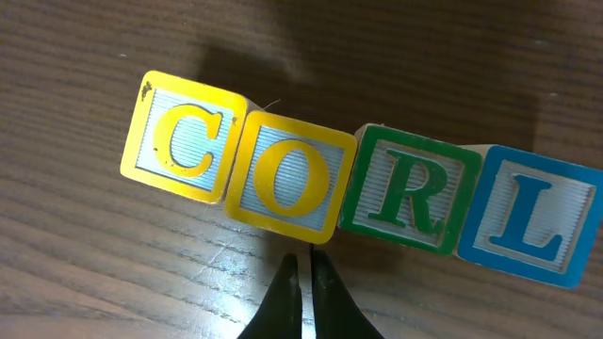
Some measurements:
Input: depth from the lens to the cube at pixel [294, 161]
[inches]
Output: 3.1in, roughly.
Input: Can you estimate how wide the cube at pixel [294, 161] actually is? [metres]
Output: Maybe 0.029m.
